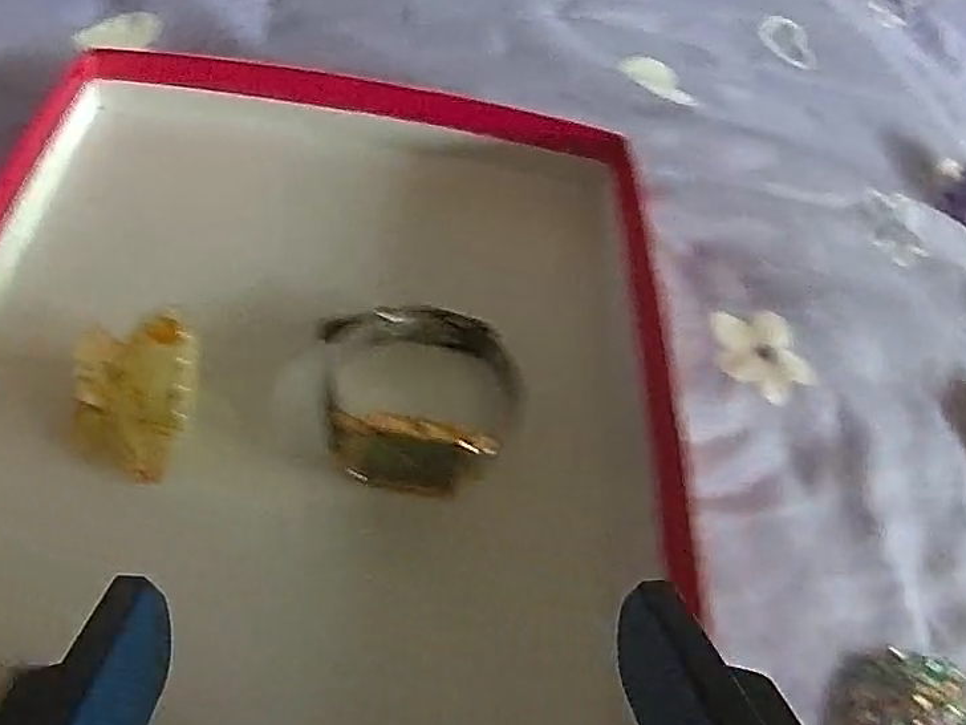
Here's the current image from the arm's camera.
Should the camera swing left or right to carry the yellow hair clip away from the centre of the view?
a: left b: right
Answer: b
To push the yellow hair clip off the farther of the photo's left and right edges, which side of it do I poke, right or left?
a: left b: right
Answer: a
